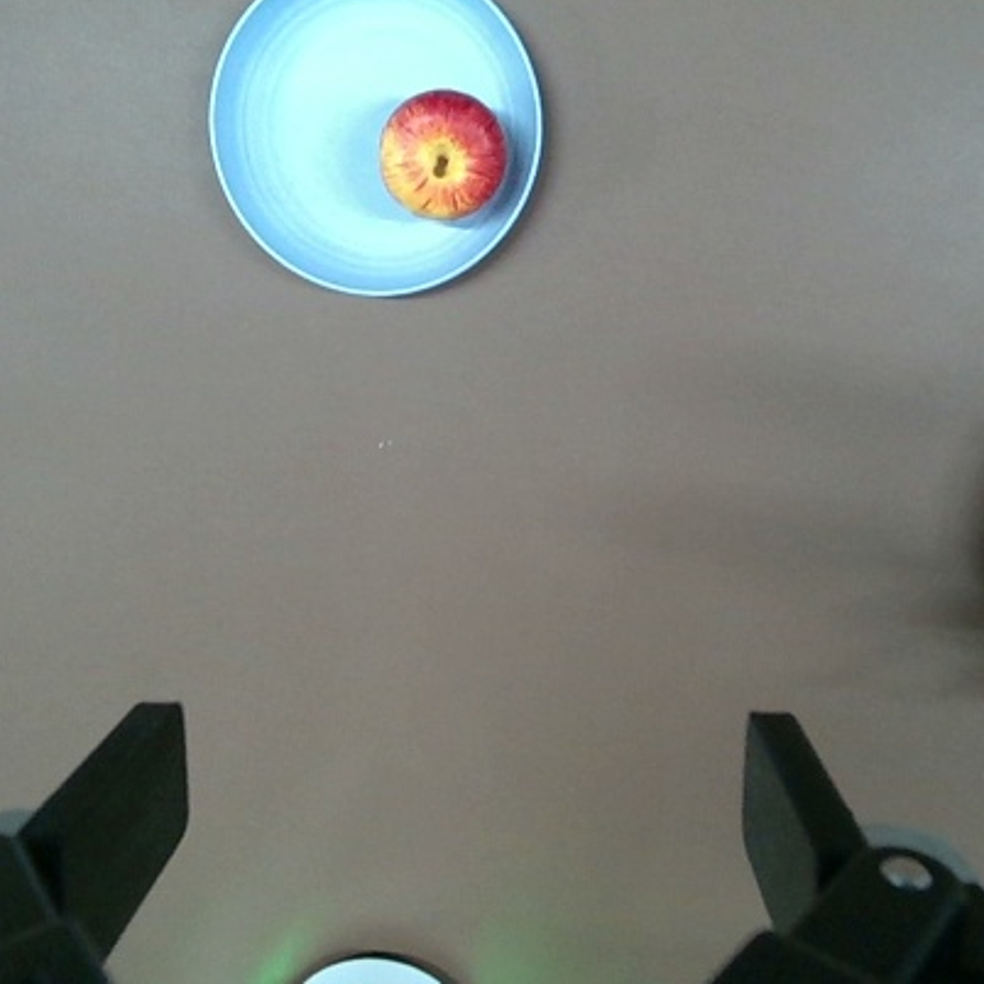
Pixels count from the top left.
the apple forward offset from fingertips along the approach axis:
373 mm.
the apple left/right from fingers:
Left by 34 mm.
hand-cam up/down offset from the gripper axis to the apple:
Up by 174 mm.
